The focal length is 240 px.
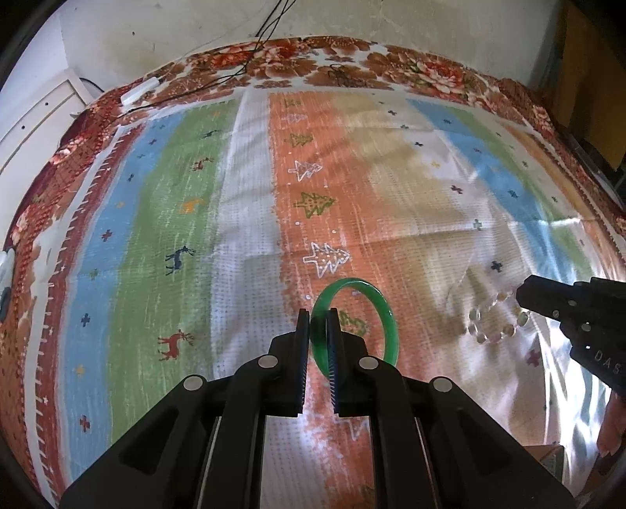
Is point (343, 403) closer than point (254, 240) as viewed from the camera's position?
Yes

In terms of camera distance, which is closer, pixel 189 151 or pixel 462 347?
pixel 462 347

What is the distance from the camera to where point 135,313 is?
17.4cm

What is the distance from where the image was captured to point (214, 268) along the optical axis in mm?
204

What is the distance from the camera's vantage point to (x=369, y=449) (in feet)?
0.427

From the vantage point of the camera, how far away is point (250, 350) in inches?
6.63

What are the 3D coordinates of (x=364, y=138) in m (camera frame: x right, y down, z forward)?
(0.071, -0.180, 0.326)

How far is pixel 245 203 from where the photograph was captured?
0.822ft

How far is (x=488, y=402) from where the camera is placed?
0.143 metres

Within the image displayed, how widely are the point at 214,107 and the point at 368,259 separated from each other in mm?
439

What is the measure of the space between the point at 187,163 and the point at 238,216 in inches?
5.84

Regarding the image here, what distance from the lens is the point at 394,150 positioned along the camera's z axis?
31.4 centimetres

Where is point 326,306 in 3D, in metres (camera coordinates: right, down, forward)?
(0.005, 0.026, 0.127)

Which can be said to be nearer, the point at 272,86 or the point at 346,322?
the point at 346,322

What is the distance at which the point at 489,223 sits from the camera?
246mm

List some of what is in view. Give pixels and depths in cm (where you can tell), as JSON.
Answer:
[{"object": "green bangle", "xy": [385, 309]}, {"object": "striped bedspread", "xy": [243, 219], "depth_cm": 23.9}, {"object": "bracelet", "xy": [488, 325]}, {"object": "white strip", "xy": [139, 90]}]

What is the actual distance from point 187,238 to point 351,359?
0.689 feet

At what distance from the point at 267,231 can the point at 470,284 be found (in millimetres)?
211
